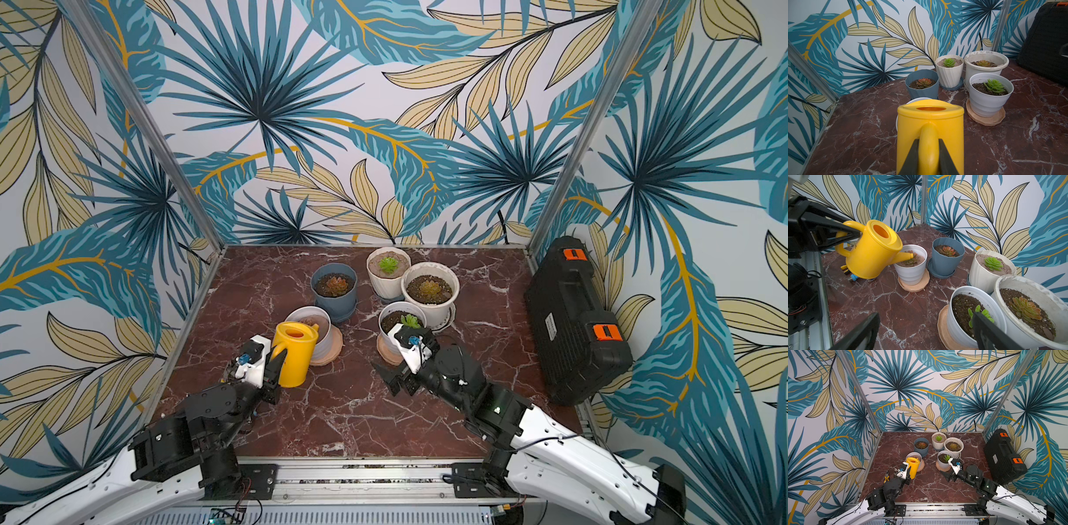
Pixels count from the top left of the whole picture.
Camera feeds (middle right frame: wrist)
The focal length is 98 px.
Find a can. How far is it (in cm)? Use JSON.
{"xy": [872, 250], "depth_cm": 21.9}
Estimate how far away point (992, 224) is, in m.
0.515
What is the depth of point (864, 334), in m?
0.073
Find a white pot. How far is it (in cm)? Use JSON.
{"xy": [912, 271], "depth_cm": 32.7}
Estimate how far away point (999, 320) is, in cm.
23.8
